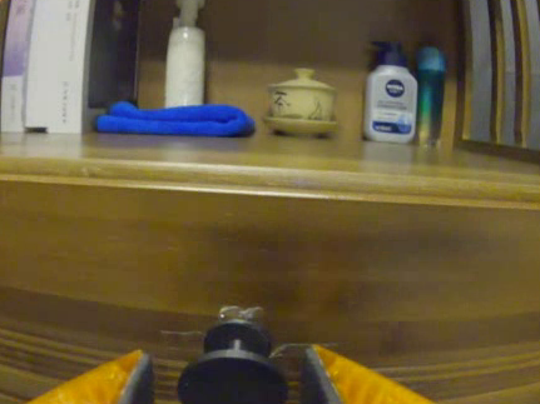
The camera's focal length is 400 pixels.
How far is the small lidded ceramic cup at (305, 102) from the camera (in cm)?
41.8
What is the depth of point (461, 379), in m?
0.15
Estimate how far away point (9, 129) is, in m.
0.35
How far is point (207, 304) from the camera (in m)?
0.16
